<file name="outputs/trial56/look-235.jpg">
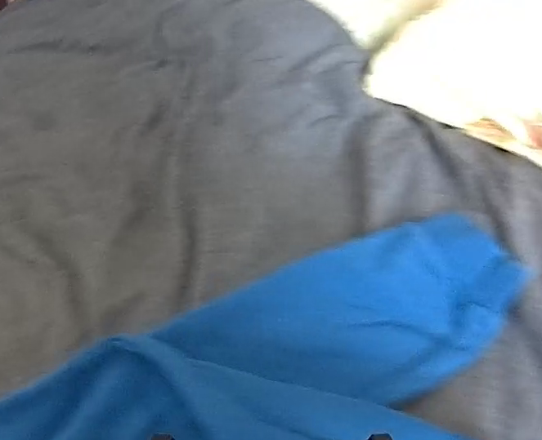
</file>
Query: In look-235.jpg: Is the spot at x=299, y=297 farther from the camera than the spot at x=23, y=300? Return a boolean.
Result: False
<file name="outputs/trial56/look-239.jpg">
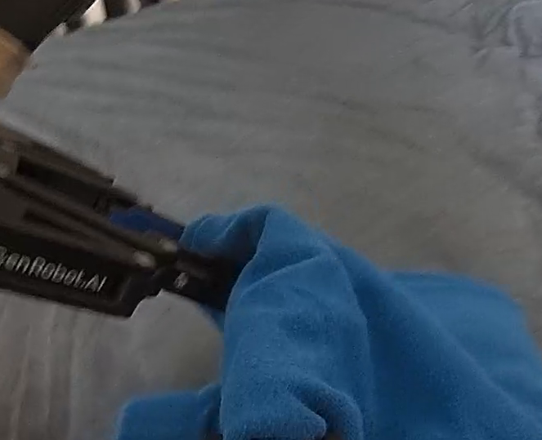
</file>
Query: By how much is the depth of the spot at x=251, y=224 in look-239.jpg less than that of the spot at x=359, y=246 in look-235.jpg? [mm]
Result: 147 millimeters.
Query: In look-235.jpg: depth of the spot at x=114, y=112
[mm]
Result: About 609 millimeters.
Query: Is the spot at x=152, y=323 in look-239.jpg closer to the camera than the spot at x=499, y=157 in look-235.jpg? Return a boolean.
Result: True
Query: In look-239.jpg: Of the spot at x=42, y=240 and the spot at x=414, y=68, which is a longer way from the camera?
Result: The spot at x=414, y=68.
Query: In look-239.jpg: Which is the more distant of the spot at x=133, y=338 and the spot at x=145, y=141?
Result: The spot at x=145, y=141.
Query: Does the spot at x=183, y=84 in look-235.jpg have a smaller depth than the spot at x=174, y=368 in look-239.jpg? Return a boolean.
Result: False
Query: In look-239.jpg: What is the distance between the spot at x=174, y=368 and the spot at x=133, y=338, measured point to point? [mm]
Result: About 43 millimeters.
